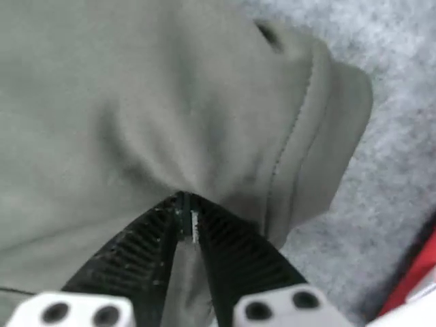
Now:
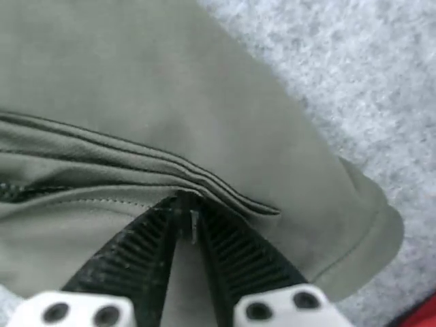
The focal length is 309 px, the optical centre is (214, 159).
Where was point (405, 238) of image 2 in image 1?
[396, 120]
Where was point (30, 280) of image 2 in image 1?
[9, 270]
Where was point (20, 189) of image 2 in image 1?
out of view
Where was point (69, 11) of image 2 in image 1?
out of view
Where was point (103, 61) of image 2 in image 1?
out of view
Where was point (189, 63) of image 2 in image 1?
out of view
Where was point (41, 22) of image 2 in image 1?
out of view
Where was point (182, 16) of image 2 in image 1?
out of view
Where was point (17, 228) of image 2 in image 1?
out of view
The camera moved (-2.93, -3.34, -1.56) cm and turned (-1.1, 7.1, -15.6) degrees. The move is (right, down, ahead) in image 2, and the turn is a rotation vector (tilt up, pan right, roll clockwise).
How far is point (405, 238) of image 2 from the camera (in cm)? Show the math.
Match in image 1: (396, 120)
Lens distortion: small
Without the rotation = (396, 120) rotated by (1.1, -7.1, 15.6) degrees = (352, 159)
Disparity in y = 159 - 238 = -79 px
Pixels from centre = 159 - 159 = 0 px
Depth = (focal length * move down - pixels from centre * move ahead) / disparity = (309 * (-3.34) - 0 * (-1.56)) / (-79) = (-1032.06 - 0) / (-79) = -1032.06 / (-79) = 13.1 cm
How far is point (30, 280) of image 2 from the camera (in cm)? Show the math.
Match in image 1: (9, 270)
Lens distortion: small
Without the rotation = (9, 270) rotated by (1.1, -7.1, 15.6) degrees = (-75, 204)
Disparity in x = -75 - 30 = -105 px
Pixels from centre = -75 - 214 = -289 px
Depth = (focal length * move right - pixels from centre * move ahead) / disparity = (309 * (-2.93) - (-289) * (-1.56)) / (-105) = (-905.37 - 450.84) / (-105) = -1356.21 / (-105) = 12.9 cm
